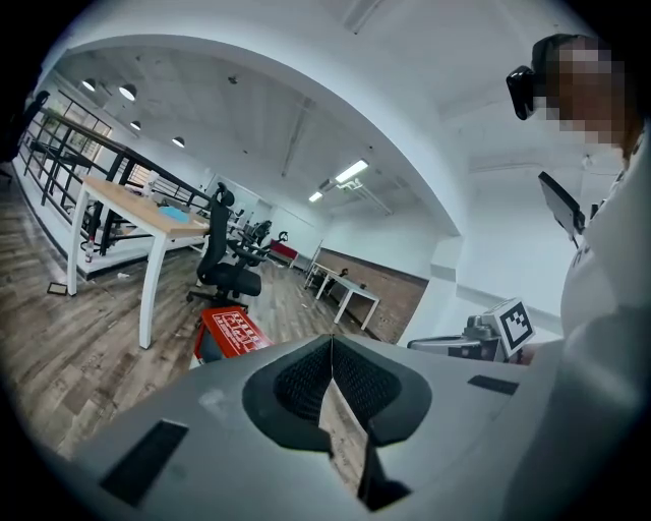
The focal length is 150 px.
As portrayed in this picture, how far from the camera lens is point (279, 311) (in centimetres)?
209.9

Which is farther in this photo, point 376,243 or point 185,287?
point 376,243

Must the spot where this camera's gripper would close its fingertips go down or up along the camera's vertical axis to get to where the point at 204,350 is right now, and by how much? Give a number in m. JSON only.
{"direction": "down", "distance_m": 0.373}

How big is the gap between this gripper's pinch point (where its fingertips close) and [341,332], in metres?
2.615

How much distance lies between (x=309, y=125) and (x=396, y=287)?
398.1cm

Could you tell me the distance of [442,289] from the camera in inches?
75.27

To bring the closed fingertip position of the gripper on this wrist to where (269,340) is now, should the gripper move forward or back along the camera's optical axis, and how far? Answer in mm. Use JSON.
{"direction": "forward", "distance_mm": 472}

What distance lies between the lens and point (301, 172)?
514.3cm

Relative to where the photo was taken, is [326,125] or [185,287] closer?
[185,287]

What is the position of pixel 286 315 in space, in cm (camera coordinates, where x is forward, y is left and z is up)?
(210.0, 60.7, -79.2)

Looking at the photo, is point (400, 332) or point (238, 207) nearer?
point (400, 332)

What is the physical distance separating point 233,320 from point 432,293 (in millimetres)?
2447

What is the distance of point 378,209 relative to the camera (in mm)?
3806

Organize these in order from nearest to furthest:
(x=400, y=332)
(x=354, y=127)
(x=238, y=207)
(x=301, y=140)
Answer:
(x=354, y=127) → (x=400, y=332) → (x=301, y=140) → (x=238, y=207)

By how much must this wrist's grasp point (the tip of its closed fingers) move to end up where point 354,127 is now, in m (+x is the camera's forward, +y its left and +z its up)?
(1.051, -0.231, 1.292)

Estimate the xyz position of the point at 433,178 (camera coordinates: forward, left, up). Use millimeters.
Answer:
(1420, -1182, 928)

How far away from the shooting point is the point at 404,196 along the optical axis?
10.874ft

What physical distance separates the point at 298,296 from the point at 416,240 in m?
2.671

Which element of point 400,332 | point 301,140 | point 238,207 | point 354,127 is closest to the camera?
point 354,127

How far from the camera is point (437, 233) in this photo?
243.0 centimetres

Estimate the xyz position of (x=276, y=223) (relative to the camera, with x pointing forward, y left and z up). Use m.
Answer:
(5.759, 2.051, 1.467)

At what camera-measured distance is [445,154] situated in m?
1.494

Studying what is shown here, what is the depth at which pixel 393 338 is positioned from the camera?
2.401 metres

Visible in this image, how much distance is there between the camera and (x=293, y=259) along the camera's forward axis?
6046mm

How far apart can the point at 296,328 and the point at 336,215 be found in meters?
5.518

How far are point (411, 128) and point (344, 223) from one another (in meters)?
4.554

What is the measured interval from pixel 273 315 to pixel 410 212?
3453mm
